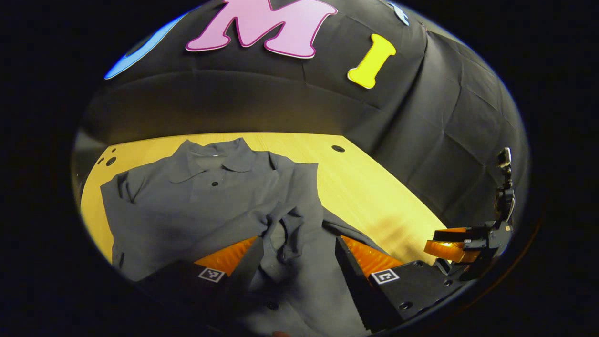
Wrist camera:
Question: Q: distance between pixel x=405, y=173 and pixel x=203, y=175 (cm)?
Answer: approximately 78.3 cm

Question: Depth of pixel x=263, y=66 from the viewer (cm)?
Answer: approximately 32.0 cm

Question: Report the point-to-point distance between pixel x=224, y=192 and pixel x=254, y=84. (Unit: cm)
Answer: approximately 33.7 cm

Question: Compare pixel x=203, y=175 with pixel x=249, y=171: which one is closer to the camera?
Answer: pixel x=203, y=175

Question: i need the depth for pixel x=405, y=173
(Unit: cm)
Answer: approximately 60.4 cm

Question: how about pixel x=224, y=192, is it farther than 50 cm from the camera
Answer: nope

